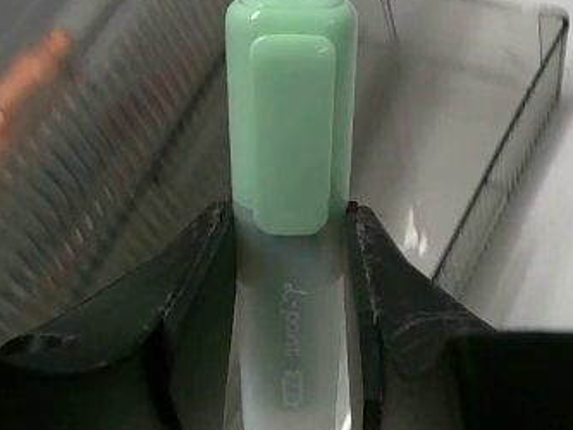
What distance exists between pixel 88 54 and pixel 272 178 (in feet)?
0.253

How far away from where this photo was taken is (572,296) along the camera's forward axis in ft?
0.866

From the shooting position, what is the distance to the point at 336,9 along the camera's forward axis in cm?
11.4

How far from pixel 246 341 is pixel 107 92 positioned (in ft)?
0.262

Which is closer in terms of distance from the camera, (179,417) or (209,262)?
(179,417)

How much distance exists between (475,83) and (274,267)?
0.725ft

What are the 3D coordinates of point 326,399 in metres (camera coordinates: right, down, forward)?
(0.010, 0.044, 0.167)

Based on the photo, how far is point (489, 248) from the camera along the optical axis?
0.284m

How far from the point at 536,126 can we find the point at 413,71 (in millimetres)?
78

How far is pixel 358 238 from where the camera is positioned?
0.392 feet

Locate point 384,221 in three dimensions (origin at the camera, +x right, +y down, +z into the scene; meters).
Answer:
(0.044, 0.002, 0.304)

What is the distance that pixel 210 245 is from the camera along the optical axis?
0.387 ft

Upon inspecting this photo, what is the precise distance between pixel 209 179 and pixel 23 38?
0.423 feet

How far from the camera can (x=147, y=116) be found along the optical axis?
20.3cm

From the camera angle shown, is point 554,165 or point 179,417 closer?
point 179,417

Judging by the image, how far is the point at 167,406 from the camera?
0.082m

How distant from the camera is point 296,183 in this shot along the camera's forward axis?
126 mm

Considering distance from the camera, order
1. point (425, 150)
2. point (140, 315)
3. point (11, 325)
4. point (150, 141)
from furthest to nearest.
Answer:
point (425, 150) > point (150, 141) > point (11, 325) > point (140, 315)

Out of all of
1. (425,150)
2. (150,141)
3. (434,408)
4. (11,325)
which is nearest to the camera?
(434,408)

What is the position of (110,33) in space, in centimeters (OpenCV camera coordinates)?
(-4.7, -4.8, 17.8)

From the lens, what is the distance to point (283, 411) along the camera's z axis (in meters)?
0.165

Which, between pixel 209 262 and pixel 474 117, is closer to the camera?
pixel 209 262

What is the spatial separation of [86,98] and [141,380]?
12.4 centimetres
